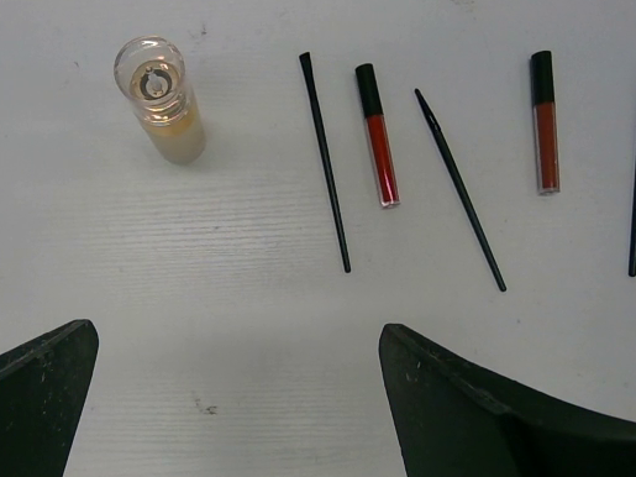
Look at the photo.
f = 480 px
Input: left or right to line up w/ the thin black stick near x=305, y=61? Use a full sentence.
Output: Relative to my fingers, the thin black stick near x=305, y=61 is on my right.
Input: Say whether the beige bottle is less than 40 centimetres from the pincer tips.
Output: Yes.
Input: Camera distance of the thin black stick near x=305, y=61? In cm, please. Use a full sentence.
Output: Measured from the camera, the thin black stick near x=305, y=61 is 35.0 centimetres away.
